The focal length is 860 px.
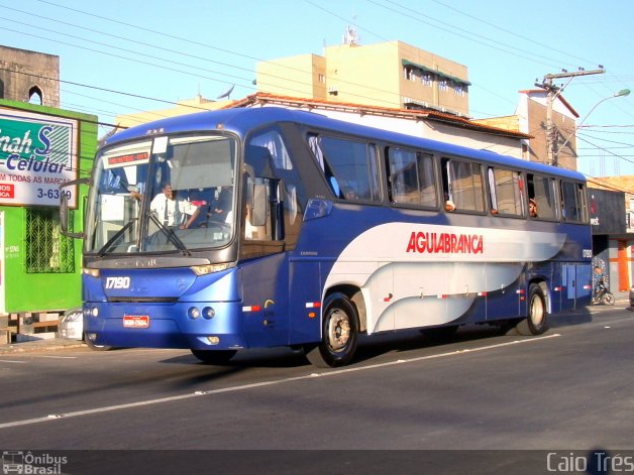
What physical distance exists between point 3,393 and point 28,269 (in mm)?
11444

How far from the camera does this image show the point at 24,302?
21.7 m

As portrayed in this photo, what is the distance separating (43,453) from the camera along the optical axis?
7.22 metres

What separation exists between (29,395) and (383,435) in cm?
495

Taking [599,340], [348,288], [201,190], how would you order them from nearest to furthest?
1. [201,190]
2. [348,288]
3. [599,340]

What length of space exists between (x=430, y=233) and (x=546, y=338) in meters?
4.80

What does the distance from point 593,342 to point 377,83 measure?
2404 inches

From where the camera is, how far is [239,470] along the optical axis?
6695mm

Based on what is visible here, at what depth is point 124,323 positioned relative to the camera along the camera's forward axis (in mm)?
11469

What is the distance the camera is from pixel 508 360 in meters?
13.9

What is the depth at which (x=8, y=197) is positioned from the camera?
829 inches

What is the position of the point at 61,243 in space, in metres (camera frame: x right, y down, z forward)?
(-6.79, 0.16, 22.89)

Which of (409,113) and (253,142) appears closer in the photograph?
(253,142)

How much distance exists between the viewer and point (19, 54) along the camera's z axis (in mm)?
26109

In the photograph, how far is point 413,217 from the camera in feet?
48.4

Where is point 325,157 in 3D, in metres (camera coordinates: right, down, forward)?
(0.13, -1.19, 12.90)

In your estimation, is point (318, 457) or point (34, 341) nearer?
point (318, 457)

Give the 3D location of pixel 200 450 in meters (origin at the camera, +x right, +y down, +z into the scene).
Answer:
(-0.99, 1.82, 7.36)

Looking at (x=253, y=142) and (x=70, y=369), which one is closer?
(x=253, y=142)

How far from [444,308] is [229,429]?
8026mm

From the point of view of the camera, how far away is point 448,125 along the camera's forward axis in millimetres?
37687

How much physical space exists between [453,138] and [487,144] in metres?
2.98

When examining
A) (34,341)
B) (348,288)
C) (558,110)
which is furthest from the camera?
(558,110)
